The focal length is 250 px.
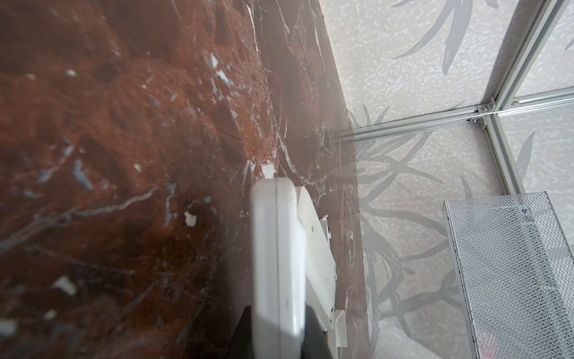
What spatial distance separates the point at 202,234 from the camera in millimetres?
100

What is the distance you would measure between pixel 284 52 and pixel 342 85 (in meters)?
0.477

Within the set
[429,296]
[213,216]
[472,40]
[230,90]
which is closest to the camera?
[213,216]

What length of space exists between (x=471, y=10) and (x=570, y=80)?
371 mm

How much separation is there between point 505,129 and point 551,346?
476 millimetres

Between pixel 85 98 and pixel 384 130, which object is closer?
pixel 85 98

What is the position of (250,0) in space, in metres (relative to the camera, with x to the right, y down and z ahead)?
(-0.025, -0.114, 0.168)

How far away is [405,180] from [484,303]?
32.0 centimetres

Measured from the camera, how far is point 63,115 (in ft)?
0.194

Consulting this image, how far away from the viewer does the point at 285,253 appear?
0.068m

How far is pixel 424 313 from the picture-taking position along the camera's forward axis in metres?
0.607

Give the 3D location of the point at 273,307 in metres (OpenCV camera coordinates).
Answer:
(-0.004, 0.032, 0.068)

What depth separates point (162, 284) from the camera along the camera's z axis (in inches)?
3.14

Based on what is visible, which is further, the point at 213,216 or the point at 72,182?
the point at 213,216

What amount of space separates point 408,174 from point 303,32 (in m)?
0.572

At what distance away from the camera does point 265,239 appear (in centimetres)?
6.9

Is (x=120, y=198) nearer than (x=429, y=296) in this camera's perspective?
Yes

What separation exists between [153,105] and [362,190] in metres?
0.739

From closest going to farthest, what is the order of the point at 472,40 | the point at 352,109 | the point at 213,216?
the point at 213,216 < the point at 472,40 < the point at 352,109

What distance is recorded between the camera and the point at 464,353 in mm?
558

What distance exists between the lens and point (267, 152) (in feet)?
0.549

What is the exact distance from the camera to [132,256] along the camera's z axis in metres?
0.071

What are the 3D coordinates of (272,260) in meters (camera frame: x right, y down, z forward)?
(-0.004, 0.021, 0.068)
